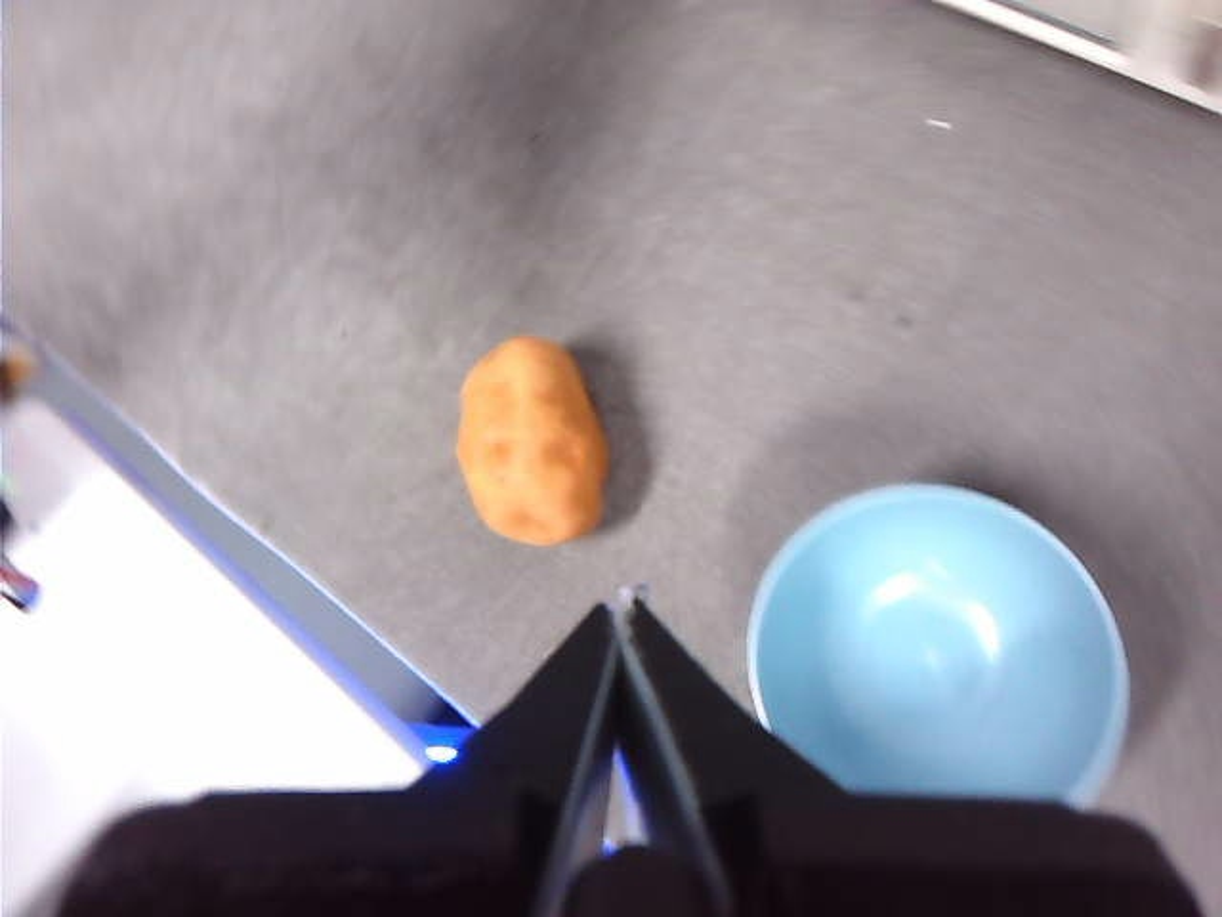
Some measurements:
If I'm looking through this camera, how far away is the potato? 36.1 cm
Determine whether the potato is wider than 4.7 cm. Yep
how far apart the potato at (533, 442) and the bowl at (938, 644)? 18.3 cm
